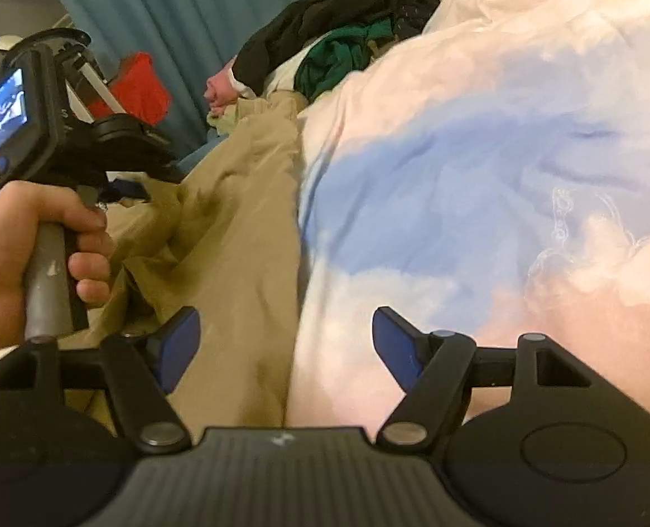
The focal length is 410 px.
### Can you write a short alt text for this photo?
Gripper's-eye view of a pastel bedspread beside tan fabric, with a pile of clothes behind and a hand holding another device at the left.

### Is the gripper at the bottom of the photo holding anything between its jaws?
No, its blue-tipped jaws are open and nothing appears to be gripped between them.

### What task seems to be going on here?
Someone seems to be handling fabric or laundry on a bed using hand-held grippers.

### Need to know if the spot at <224, 204> is further from the camera than the spot at <486, 167>.
yes

